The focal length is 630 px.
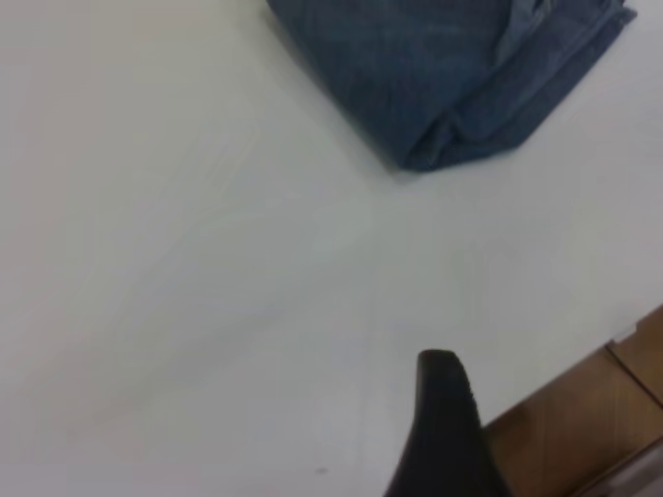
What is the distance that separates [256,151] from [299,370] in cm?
19.5

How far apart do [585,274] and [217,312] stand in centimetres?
29.8

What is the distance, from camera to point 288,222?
0.527 meters

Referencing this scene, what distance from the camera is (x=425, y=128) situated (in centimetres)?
51.2

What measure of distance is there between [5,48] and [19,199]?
0.167 metres

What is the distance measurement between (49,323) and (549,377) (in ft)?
1.249

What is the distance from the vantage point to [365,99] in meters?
0.528

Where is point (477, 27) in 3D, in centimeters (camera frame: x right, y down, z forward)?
(11.9, -19.7, 55.0)

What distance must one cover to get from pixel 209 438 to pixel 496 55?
1.223 ft

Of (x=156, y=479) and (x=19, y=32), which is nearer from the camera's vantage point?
(x=156, y=479)

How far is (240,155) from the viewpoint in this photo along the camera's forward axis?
549 mm

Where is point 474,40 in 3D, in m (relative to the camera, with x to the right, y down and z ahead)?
(0.115, -0.182, 0.540)

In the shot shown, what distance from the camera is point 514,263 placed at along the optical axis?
0.522 metres

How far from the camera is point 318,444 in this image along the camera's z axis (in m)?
0.466

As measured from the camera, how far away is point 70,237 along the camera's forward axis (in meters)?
0.507

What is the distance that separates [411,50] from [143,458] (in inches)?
15.36

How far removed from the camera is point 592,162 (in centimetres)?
55.8

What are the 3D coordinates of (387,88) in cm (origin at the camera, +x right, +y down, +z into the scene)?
(4.1, -14.1, 53.2)

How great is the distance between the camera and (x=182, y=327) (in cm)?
48.3
